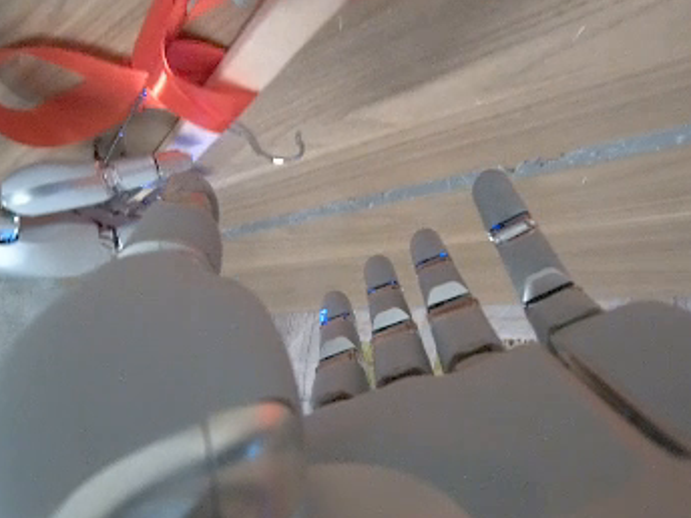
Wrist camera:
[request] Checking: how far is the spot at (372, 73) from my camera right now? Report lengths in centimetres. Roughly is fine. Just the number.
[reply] 26
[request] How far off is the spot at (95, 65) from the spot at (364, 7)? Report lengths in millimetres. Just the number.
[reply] 166
